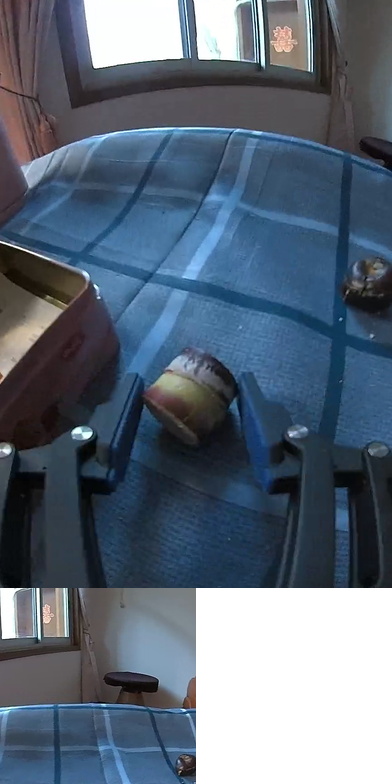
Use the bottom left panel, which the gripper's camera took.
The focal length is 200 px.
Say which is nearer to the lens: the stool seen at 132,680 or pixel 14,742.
pixel 14,742
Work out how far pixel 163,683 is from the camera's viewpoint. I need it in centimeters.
Roughly 254.0 cm.
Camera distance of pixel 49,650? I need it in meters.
Depth: 1.883 m.
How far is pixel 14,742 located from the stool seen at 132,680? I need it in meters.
They're about 1.849 m apart.
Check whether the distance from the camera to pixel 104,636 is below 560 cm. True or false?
True
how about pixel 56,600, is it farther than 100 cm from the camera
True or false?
True
